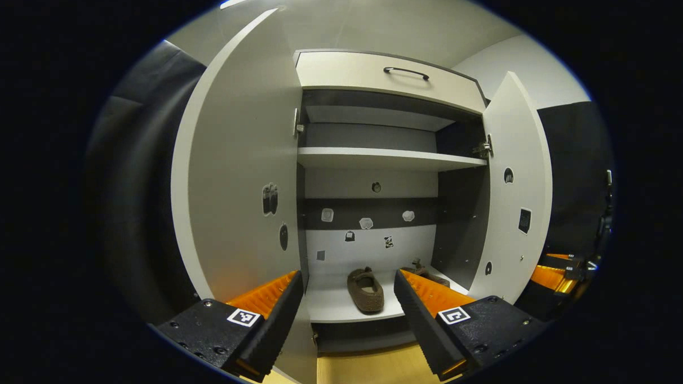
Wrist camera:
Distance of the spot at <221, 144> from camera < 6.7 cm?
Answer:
No.
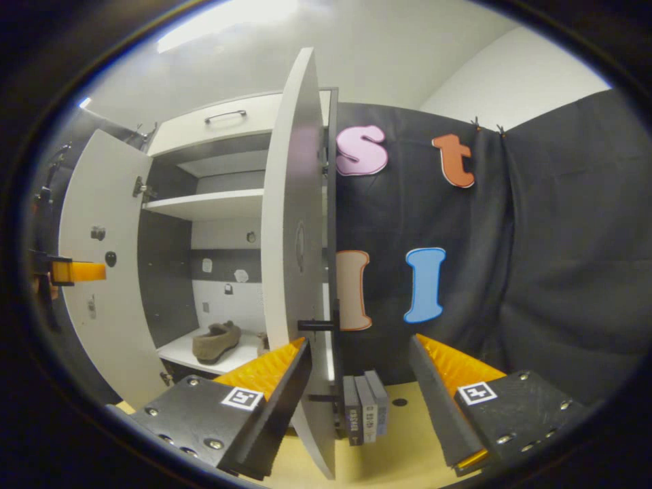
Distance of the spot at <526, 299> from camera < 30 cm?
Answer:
No.
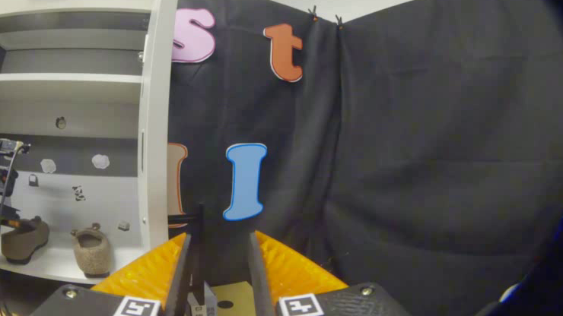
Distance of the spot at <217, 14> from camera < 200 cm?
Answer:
Yes.
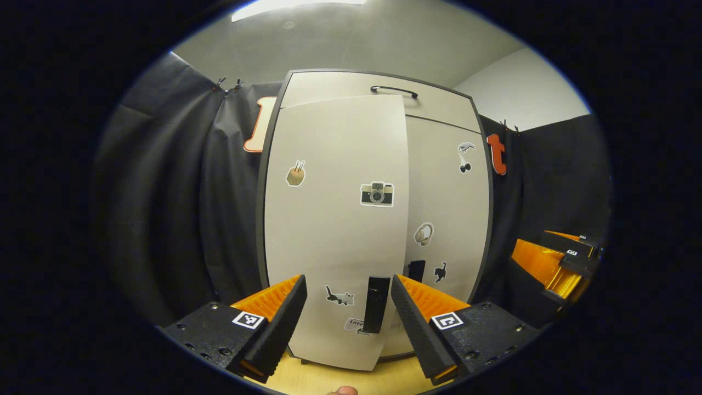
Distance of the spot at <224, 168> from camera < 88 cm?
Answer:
Yes.
